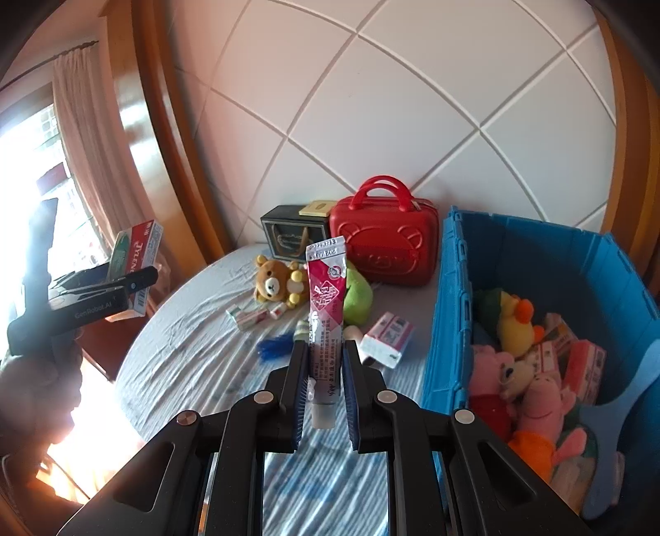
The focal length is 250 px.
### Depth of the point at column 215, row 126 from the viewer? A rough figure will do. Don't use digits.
eighty-one centimetres

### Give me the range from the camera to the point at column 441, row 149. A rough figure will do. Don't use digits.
fifty-eight centimetres

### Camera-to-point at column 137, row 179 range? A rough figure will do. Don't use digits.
one hundred twenty-nine centimetres

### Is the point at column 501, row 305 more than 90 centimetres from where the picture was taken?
no

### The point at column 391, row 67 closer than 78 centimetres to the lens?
yes

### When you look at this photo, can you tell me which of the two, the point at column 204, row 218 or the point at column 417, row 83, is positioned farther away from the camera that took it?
the point at column 204, row 218

